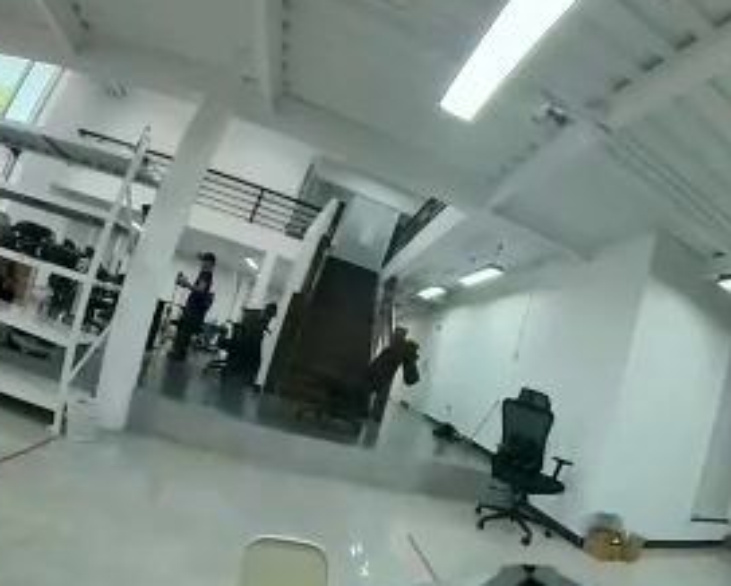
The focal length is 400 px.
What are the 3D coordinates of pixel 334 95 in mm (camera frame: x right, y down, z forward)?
(-296, -1518, 3205)

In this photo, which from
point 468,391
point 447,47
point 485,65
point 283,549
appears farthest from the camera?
point 468,391

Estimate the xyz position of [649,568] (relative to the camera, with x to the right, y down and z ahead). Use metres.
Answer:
(1.947, 2.017, 1.990)

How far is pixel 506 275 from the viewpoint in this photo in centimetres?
537.4

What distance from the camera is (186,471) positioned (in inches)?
100.06

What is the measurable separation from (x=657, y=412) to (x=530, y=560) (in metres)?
1.662

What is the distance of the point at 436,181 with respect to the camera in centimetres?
349.4

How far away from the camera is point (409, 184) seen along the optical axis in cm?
351.1

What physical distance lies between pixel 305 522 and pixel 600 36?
9.966 ft

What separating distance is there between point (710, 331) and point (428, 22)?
338.4 cm

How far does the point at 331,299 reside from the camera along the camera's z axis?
7453 mm

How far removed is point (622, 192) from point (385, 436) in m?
3.229

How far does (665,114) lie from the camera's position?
183.4 centimetres

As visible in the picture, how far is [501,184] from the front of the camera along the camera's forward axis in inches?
129.41

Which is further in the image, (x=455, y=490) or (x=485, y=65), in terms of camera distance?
(x=455, y=490)

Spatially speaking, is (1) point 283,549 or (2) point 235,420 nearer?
(1) point 283,549

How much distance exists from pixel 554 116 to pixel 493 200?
1.516 m

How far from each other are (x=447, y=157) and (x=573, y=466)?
2819 mm

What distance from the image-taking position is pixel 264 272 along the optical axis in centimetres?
857.4

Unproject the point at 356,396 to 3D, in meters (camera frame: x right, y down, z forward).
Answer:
(-0.121, 1.007, 4.019)

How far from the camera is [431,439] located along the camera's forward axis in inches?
180.97

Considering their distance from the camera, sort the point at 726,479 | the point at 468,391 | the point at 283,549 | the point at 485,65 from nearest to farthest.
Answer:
the point at 283,549 → the point at 485,65 → the point at 726,479 → the point at 468,391

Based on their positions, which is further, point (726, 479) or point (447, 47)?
point (726, 479)
